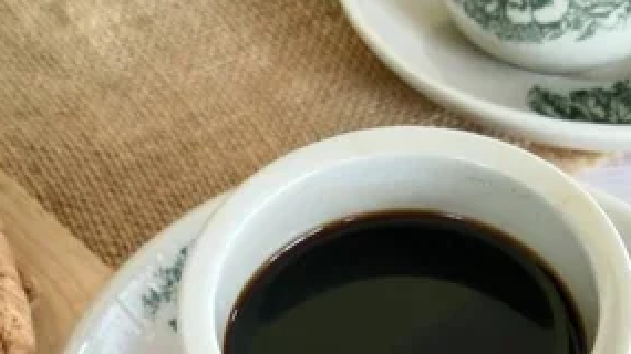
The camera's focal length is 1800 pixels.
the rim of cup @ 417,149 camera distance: 325 mm
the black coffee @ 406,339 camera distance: 332 mm
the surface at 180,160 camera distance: 436 mm
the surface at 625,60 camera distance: 439 mm
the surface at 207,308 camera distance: 309 mm
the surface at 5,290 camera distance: 377 mm
